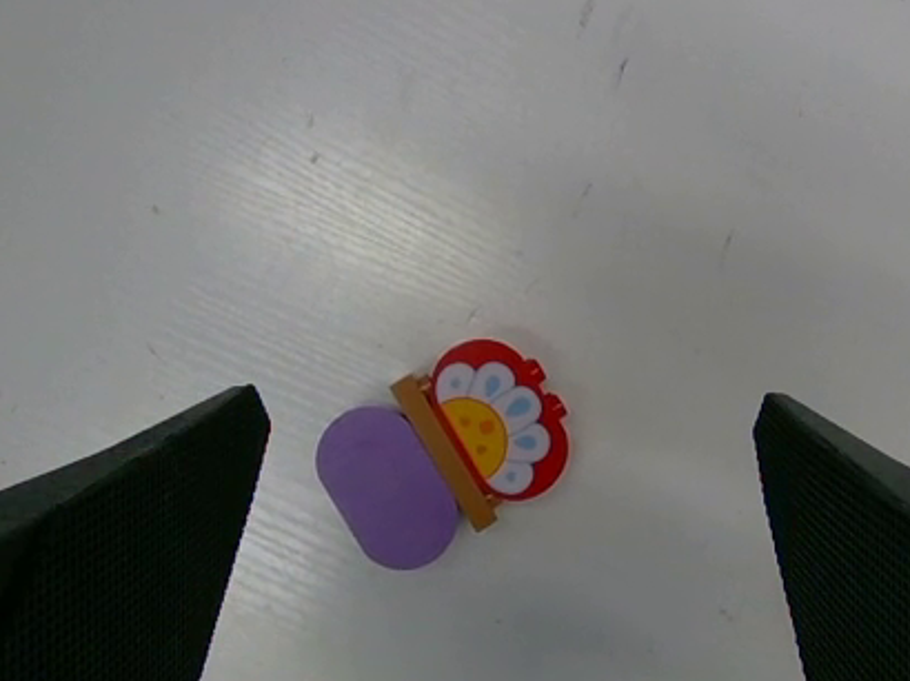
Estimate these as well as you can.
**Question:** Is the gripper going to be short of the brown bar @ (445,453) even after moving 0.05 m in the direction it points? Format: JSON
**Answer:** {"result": true}

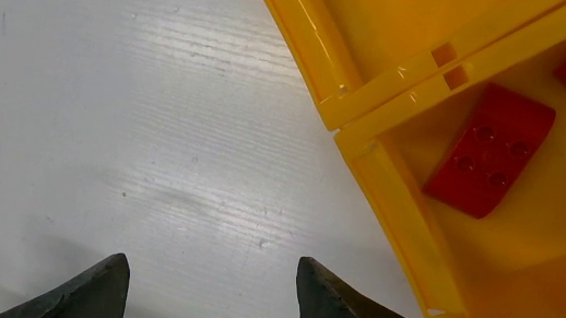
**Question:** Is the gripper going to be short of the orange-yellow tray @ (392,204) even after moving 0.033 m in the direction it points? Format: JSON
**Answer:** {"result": true}

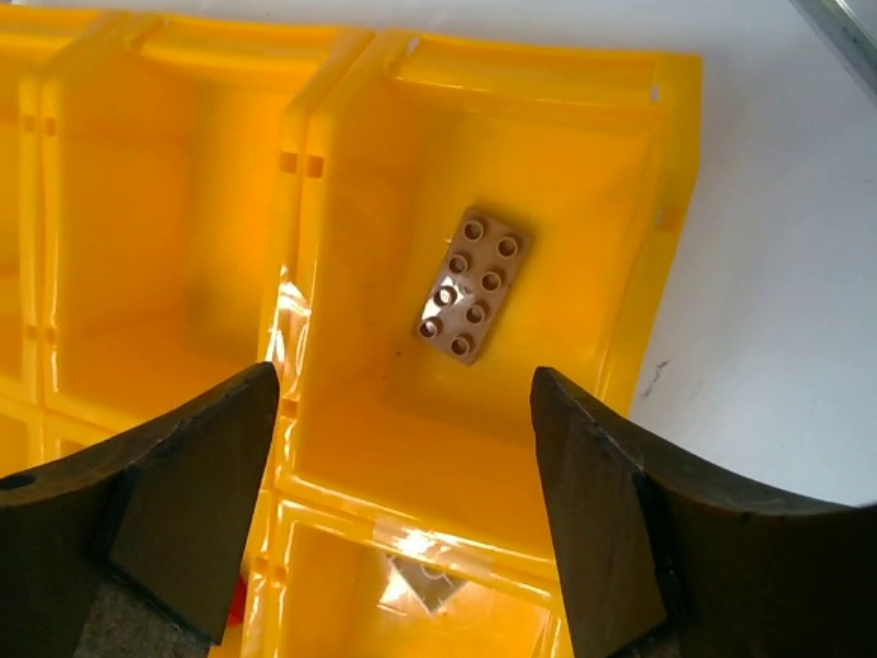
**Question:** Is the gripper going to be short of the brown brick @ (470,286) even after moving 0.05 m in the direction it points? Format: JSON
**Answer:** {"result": true}

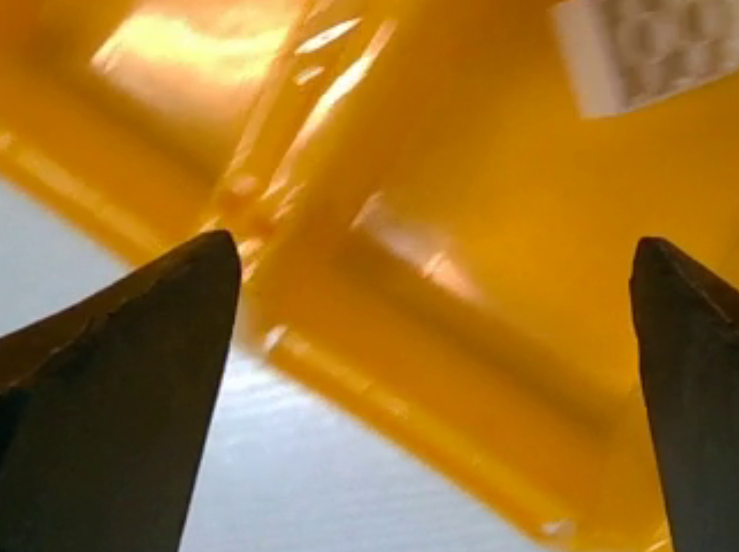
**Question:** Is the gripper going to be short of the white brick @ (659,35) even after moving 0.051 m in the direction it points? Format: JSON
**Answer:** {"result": true}

